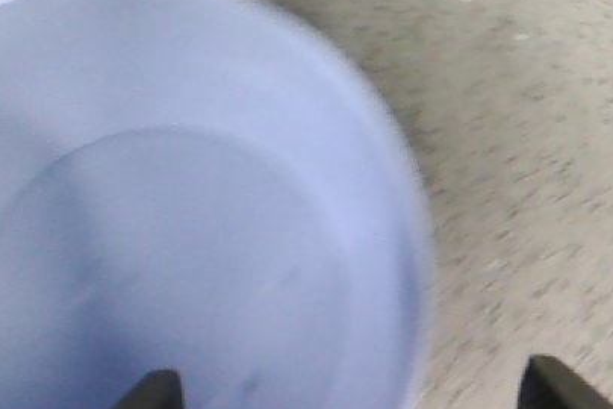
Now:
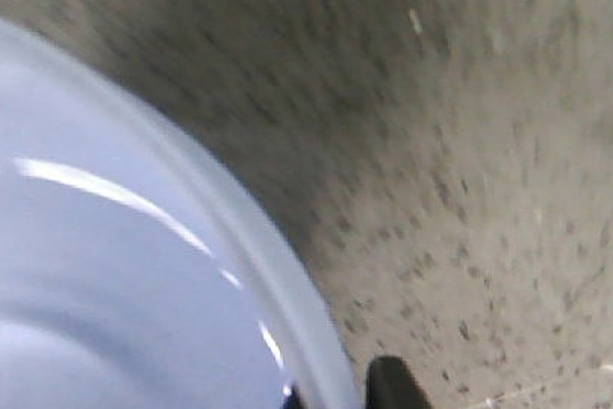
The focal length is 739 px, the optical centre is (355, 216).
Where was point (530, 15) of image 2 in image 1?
[476, 19]
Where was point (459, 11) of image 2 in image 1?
[426, 15]
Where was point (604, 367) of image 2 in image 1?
[542, 262]
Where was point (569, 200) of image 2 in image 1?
[510, 142]
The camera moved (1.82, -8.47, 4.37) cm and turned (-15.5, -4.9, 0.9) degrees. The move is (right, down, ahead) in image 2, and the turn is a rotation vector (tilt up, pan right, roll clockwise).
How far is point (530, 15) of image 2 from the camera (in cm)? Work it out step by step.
In image 1: (476, 19)
Lens distortion: small
With the camera's turn undone = (476, 19) rotated by (15.5, 4.9, -0.9) degrees = (556, -228)
Parallax in y = -228 − 15 = -243 px
Pixels from centre = -228 − 216 = -444 px
Depth = (focal length × move down − pixels from centre × move ahead) ÷ parallax = (739 × (-8.47) − (-444) × 4.37) ÷ (-243) = (-6259.33 − (-1940.28)) ÷ (-243) = -4319.05 ÷ (-243) = 17.8 cm
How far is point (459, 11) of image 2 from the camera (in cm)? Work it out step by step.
In image 1: (426, 15)
Lens distortion: small
With the camera's turn undone = (426, 15) rotated by (15.5, 4.9, -0.9) degrees = (498, -229)
Parallax in y = -229 − 11 = -240 px
Pixels from centre = -229 − 216 = -445 px
Depth = (focal length × move down − pixels from centre × move ahead) ÷ parallax = (739 × (-8.47) − (-445) × 4.37) ÷ (-240) = (-6259.33 − (-1944.65)) ÷ (-240) = -4314.68 ÷ (-240) = 18.0 cm
